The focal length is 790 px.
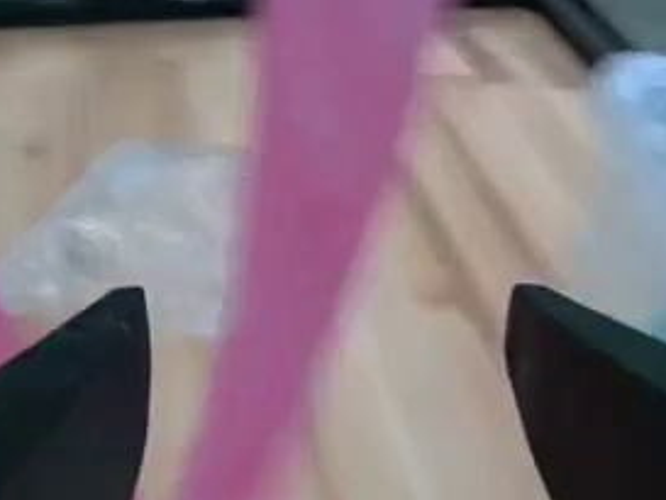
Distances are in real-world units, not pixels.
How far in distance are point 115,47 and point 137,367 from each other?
1.768ft

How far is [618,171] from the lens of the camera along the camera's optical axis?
0.360m

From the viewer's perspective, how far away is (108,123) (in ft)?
1.716

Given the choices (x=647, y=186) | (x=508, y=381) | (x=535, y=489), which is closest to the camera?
(x=647, y=186)

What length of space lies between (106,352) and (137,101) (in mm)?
491

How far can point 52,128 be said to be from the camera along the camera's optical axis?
51.3 cm

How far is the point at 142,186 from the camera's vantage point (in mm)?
485

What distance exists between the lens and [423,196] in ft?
1.693

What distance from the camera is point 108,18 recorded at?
60.7 centimetres

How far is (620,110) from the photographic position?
345 mm

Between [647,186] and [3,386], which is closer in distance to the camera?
[3,386]

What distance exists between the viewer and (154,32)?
0.606 m

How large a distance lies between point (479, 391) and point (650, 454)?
0.344 m

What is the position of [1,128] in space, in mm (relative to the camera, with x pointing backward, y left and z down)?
(-506, 222, -81)

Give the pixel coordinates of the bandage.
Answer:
(320,106)

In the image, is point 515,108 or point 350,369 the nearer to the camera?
point 350,369

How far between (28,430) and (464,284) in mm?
414

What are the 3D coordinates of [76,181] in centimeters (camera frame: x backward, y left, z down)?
(-48.1, 16.1, -4.3)
